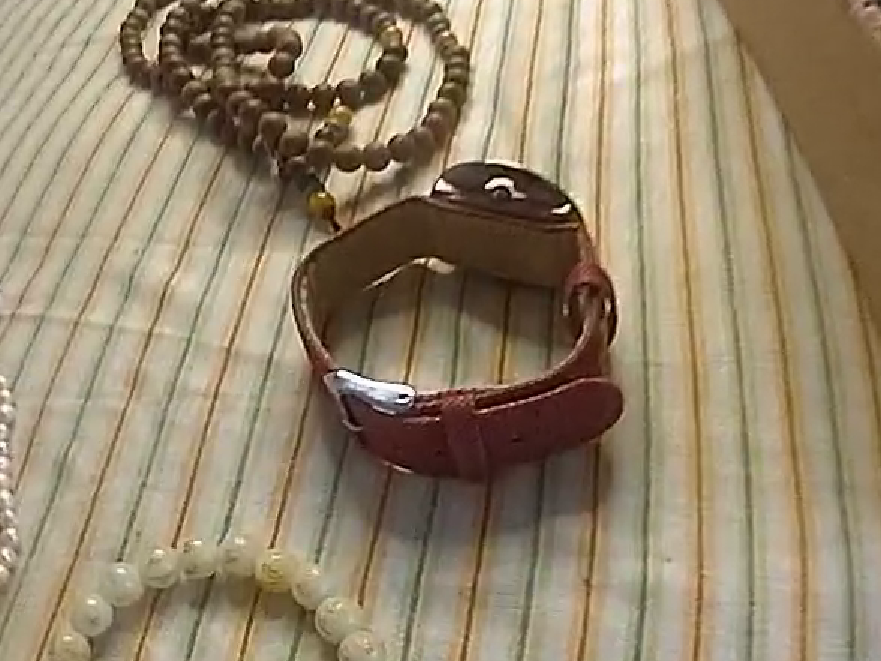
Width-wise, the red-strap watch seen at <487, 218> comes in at 5.3 cm.
